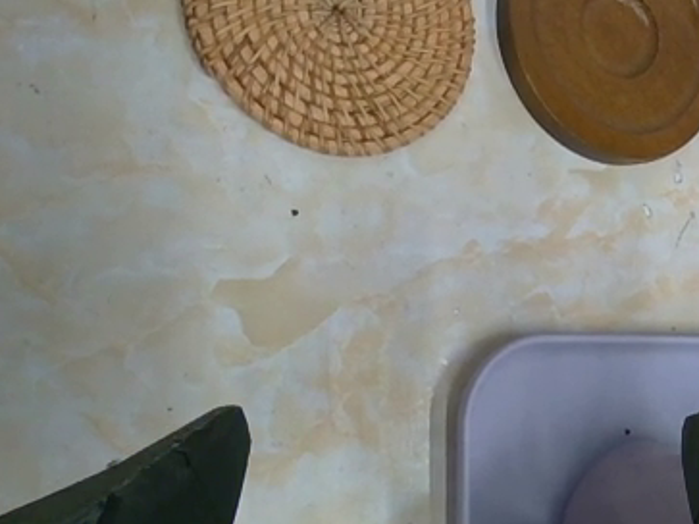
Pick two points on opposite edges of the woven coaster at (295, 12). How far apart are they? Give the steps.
Real size ~ 10.5 cm
Edges: (185, 12), (470, 12)
Size in the image = 470 - 185 = 285 px
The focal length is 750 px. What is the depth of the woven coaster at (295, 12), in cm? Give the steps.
Distance from the camera = focal length * real size / size in the image = 750 * 10.5 / 285 = 27.6 cm
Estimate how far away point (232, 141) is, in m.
0.26
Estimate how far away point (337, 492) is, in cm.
26.6
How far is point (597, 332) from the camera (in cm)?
31.4
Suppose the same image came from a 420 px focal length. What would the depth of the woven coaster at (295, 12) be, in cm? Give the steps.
Distance from the camera = focal length * real size / size in the image = 420 * 10.5 / 285 = 15.5 cm
